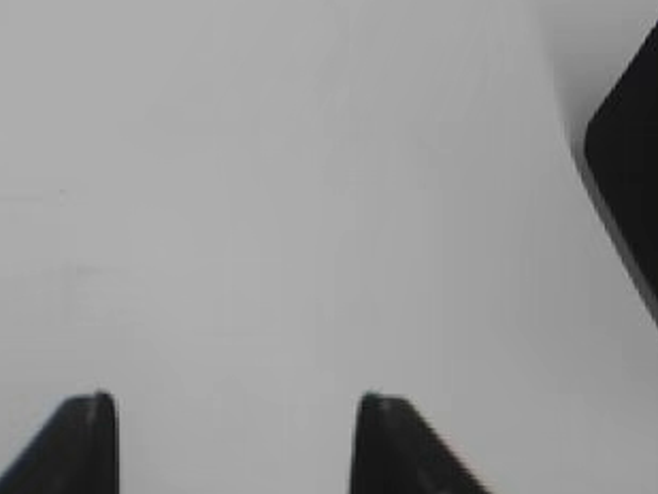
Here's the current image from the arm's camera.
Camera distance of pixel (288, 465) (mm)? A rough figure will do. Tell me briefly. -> 322 mm.
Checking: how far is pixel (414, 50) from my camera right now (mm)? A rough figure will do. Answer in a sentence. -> It's about 444 mm away.
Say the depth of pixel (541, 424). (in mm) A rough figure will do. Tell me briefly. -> Depth: 340 mm.
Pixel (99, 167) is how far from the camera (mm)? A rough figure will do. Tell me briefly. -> Somewhere near 387 mm.
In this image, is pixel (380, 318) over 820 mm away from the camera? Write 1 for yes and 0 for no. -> 0
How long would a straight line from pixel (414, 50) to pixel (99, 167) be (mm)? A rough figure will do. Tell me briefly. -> 145 mm
